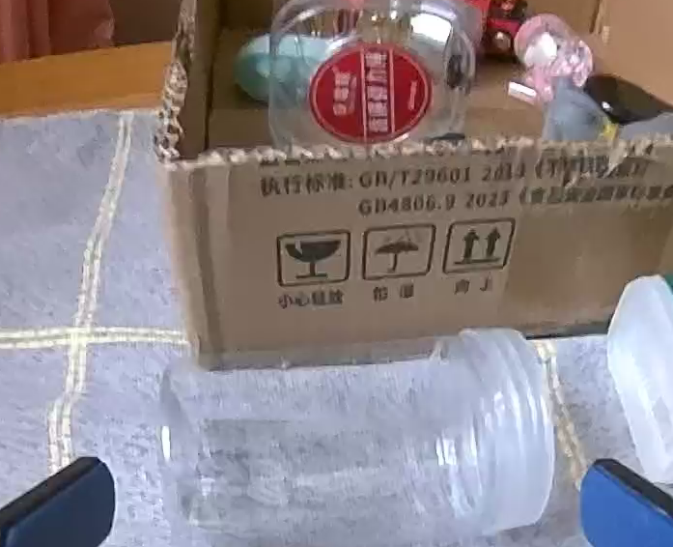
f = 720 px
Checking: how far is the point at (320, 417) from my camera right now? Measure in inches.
It's roughly 8.2 in from the lens.
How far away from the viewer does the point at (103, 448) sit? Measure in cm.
It's roughly 19.7 cm from the lens.
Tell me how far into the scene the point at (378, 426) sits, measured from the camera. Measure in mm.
Its depth is about 207 mm.
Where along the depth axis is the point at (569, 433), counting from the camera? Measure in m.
That's 0.207 m.
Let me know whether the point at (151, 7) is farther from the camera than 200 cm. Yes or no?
no
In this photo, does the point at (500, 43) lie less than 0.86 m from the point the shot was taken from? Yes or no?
yes
